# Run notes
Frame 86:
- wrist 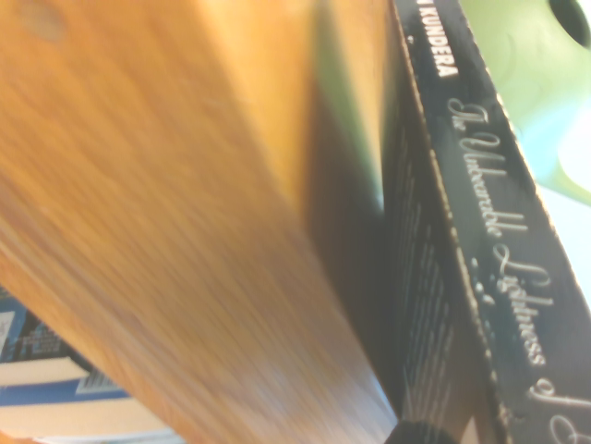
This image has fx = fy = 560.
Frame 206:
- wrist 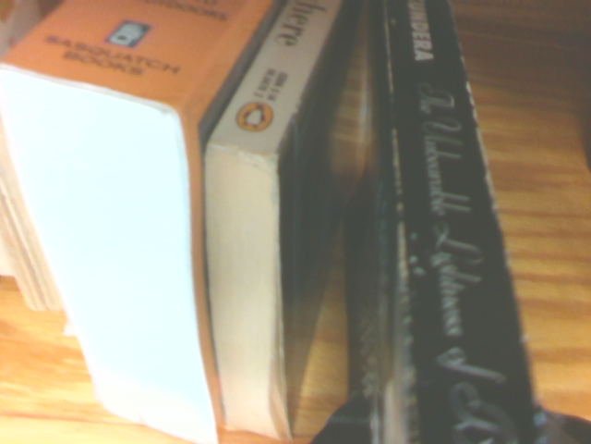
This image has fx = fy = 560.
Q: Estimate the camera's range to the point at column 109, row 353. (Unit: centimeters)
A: Maybe 17.9 cm.
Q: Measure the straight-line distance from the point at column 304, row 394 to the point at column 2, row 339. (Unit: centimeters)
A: Straight line: 12.9 cm.
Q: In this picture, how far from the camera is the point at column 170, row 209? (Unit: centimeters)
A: It's roughly 12.4 cm from the lens.
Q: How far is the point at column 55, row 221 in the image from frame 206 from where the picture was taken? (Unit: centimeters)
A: 13.5 cm from the camera.
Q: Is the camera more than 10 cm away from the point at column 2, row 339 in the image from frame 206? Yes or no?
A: Yes
